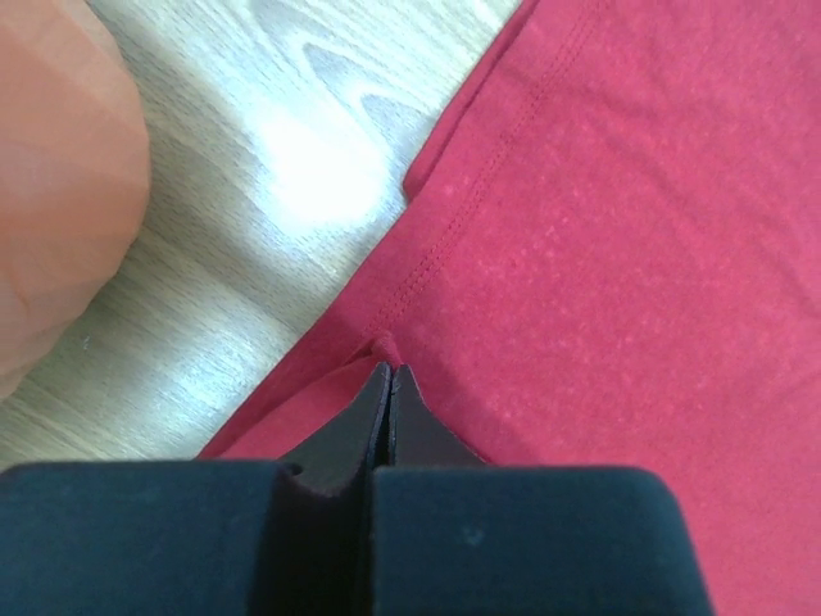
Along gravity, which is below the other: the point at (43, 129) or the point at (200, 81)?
the point at (200, 81)

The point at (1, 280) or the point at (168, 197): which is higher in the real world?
the point at (1, 280)

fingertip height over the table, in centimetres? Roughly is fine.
about 6 centimetres

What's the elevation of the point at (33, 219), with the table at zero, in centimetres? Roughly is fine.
about 7 centimetres

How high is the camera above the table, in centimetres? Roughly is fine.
about 20 centimetres

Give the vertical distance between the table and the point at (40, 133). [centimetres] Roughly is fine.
about 8 centimetres

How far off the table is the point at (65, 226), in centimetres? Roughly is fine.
about 6 centimetres

